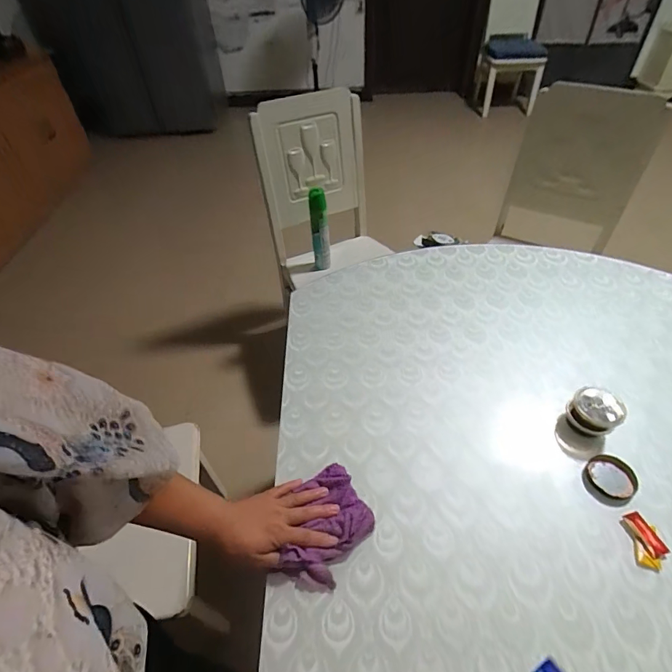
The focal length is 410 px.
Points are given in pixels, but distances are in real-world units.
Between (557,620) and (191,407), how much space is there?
1192mm

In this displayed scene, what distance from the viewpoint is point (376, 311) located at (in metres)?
0.862

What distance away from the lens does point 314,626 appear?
19.14 inches

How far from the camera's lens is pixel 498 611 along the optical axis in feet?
1.625

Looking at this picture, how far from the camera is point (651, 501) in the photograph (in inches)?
22.44

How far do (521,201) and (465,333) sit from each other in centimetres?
91.1

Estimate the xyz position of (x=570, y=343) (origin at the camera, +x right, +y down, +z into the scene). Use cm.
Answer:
(45.0, 1.5, 78.1)

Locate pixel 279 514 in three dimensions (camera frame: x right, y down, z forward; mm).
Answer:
(-76, 237, 540)

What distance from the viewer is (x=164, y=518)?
443mm

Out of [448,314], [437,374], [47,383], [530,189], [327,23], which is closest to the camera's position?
[47,383]

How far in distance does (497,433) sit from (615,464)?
0.165 metres

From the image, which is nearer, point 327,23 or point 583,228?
point 583,228

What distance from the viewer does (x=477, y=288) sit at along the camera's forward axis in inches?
35.77

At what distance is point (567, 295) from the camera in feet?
2.863

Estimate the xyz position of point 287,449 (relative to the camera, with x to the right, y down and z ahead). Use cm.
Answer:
(-7.8, 18.0, 64.5)

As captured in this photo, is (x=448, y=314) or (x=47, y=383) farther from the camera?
(x=448, y=314)

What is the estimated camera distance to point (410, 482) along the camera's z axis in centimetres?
60.1

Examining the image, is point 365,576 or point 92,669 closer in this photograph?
point 92,669

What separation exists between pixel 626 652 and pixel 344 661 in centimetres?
31.9

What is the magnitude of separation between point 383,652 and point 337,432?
0.951ft

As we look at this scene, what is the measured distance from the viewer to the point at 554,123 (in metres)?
1.217

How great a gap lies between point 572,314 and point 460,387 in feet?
1.033

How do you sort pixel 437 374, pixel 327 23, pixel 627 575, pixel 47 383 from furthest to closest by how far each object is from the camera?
pixel 327 23
pixel 437 374
pixel 627 575
pixel 47 383
